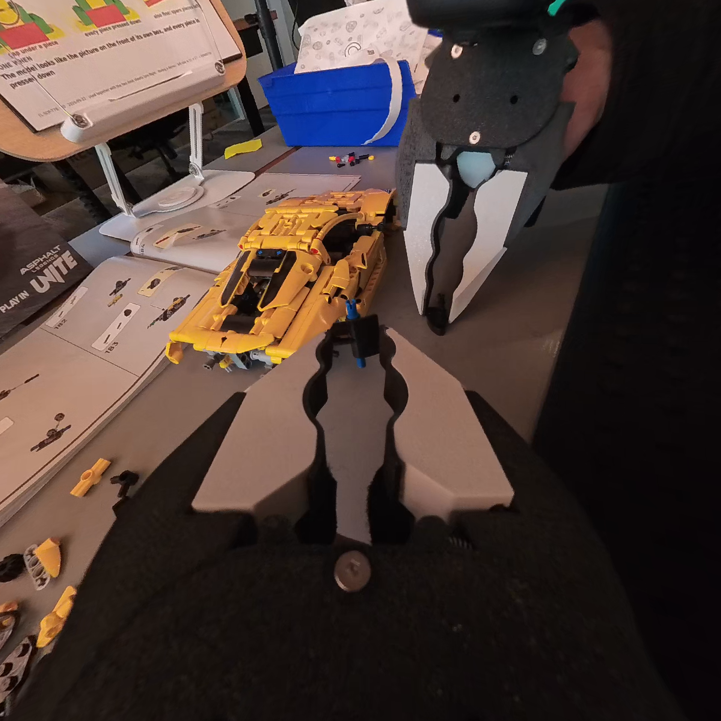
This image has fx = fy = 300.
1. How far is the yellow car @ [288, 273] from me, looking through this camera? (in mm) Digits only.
206
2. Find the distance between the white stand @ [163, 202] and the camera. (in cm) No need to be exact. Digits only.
47
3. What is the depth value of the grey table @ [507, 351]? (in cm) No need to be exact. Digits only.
21
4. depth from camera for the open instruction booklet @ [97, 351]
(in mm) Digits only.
279
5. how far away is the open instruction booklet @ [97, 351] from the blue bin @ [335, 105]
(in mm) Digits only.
490
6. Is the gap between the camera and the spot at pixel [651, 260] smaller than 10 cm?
No
